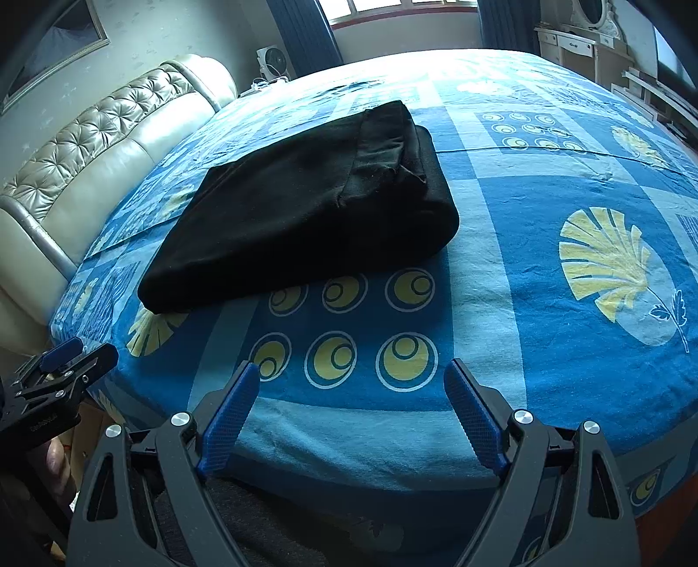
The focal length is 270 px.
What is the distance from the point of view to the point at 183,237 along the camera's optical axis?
228mm

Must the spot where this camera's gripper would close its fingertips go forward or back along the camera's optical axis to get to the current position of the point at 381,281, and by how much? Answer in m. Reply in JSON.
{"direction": "forward", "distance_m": 0.046}

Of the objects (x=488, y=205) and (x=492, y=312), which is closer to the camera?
(x=492, y=312)

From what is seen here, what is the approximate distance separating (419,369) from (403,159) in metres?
0.142

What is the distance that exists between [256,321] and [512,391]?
17.0cm

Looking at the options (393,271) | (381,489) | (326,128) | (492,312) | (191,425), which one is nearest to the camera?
(191,425)

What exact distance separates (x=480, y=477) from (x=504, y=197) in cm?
20.3

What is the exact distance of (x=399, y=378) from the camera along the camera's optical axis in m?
0.133

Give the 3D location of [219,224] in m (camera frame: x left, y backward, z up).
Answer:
(0.119, -0.211, 0.059)

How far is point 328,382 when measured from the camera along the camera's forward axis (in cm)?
14.2

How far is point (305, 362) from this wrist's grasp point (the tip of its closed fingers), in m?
0.039

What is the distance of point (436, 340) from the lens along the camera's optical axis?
0.140m

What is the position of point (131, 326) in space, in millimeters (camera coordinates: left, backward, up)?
(279, -249, -45)

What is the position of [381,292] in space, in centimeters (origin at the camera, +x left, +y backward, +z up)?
(-1.8, -17.0, -0.1)

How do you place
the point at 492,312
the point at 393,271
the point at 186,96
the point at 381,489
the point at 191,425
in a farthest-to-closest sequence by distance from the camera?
1. the point at 186,96
2. the point at 393,271
3. the point at 492,312
4. the point at 381,489
5. the point at 191,425

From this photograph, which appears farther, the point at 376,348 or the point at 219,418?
the point at 376,348

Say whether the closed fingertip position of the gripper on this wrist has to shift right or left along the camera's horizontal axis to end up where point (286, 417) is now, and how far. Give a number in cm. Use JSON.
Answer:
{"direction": "left", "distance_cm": 3.9}

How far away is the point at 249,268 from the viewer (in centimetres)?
18.5

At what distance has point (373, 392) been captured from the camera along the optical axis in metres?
0.132

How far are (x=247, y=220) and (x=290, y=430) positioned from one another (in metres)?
0.156

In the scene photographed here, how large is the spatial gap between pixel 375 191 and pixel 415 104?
0.350 m

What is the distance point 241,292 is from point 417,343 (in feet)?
0.459

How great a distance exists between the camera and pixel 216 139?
2.322 feet

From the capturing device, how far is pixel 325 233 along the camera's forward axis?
166mm

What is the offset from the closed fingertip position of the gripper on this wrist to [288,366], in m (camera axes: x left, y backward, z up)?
(0.041, -0.026, -0.010)

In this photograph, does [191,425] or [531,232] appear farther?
[531,232]

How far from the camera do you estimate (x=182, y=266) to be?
0.197 metres
